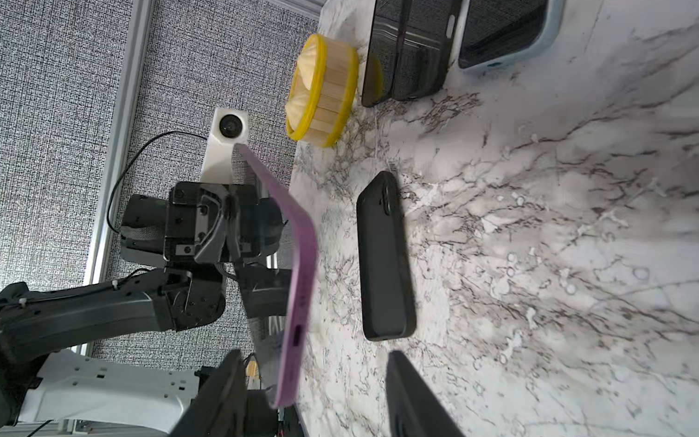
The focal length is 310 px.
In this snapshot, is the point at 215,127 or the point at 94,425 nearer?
the point at 215,127

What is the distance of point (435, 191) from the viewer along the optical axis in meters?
0.269

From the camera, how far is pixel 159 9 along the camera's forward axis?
0.622m

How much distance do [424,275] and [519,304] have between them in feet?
0.278

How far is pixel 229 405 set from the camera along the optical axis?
3.16 inches

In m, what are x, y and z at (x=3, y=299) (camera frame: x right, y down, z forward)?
(-0.407, 0.091, 0.330)

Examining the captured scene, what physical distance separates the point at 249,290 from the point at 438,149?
19.4 centimetres

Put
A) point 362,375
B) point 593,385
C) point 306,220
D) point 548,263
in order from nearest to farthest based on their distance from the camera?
1. point 306,220
2. point 593,385
3. point 548,263
4. point 362,375

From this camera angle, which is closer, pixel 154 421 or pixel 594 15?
pixel 594 15

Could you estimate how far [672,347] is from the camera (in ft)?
0.455

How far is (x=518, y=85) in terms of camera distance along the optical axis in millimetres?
211

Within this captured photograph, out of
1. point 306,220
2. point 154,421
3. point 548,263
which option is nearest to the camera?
point 306,220

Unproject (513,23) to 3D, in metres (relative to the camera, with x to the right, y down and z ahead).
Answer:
(0.106, -0.120, 0.206)

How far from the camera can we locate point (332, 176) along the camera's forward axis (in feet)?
1.596

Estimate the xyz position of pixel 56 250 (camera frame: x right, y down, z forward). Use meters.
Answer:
(-0.630, 0.065, 0.609)

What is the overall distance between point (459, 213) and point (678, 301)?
119 millimetres

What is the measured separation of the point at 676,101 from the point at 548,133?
0.051 m

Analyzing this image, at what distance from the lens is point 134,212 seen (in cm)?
30.4

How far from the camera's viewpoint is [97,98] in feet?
1.957

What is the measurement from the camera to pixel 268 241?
123mm

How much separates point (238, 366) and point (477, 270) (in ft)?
0.581

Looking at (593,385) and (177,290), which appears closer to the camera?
(593,385)

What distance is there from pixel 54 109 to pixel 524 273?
2.762ft
